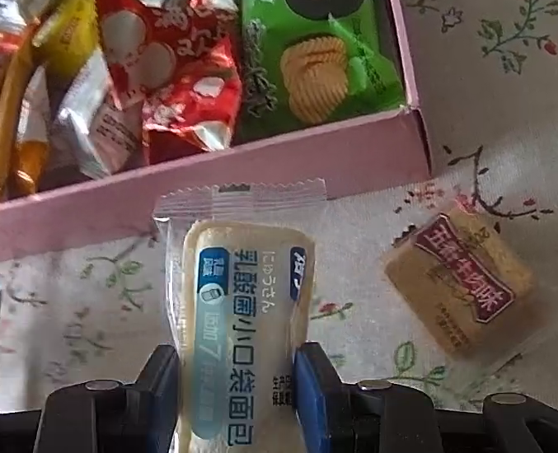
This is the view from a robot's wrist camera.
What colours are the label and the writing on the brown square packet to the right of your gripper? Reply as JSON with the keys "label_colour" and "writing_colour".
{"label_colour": "dark red", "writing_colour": "white"}

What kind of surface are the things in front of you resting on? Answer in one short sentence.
They are resting on a pale cloth printed with a floral pattern.

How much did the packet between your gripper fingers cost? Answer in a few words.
Can't tell from the photo.

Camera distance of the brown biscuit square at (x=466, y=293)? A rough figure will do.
171 mm

